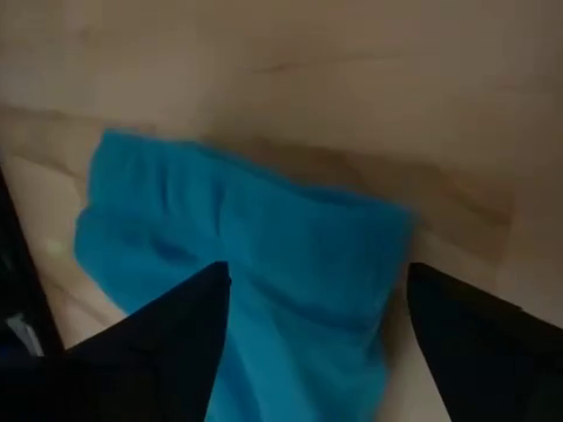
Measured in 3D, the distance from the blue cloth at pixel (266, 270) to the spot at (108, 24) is 5 inches.
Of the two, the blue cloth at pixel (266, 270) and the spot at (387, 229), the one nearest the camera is the spot at (387, 229).
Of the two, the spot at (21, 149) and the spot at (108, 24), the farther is the spot at (21, 149).
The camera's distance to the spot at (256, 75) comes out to 5 inches.
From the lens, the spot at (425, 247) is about 5 inches away.
